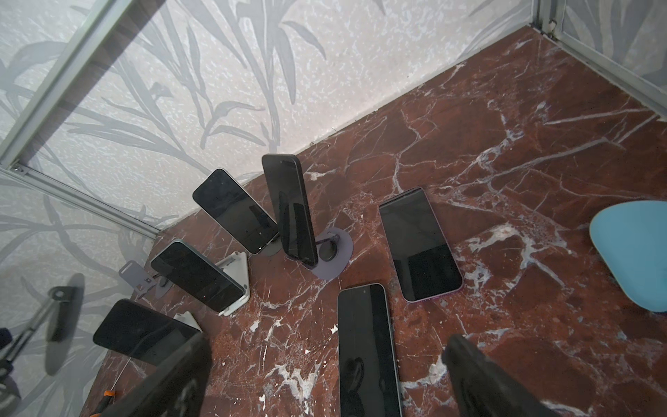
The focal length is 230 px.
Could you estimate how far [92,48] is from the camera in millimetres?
415

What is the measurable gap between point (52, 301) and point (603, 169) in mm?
560

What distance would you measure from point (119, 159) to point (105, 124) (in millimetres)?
106

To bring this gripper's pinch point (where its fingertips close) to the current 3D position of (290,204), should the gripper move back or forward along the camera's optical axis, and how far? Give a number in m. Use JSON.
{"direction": "forward", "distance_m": 0.213}

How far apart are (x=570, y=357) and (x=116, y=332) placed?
23.03 inches

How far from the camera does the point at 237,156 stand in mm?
651

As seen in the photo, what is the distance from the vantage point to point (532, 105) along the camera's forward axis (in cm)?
32.7

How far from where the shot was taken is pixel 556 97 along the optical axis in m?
0.314

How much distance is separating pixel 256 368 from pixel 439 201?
1.176ft

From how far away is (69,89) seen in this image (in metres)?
0.502

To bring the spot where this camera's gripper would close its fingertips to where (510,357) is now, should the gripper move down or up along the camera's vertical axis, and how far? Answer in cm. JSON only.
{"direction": "down", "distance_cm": 7.8}

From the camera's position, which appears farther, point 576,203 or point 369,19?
point 369,19

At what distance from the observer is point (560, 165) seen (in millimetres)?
274

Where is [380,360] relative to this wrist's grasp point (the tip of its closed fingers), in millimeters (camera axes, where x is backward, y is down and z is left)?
(-174, 110, -62)

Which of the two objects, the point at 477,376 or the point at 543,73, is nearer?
the point at 477,376

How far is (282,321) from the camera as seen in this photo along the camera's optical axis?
375 millimetres

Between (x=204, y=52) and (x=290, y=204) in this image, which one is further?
(x=204, y=52)

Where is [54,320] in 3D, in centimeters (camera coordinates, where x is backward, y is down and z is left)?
(-21.0, 9.2, 24.4)

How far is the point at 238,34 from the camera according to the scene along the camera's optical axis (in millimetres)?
442

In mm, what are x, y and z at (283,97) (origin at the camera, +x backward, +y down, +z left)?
(-533, -239, 97)

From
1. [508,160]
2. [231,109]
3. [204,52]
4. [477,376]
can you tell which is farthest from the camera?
[231,109]

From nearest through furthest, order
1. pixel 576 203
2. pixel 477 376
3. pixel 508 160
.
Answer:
pixel 477 376 < pixel 576 203 < pixel 508 160

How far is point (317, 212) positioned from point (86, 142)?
2.094 ft

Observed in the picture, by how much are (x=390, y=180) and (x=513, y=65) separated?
0.255m

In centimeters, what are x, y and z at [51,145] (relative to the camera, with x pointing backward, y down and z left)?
(-60.0, -15.7, 70.3)

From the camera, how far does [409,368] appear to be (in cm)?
25.7

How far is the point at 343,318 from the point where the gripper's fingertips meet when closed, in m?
0.238
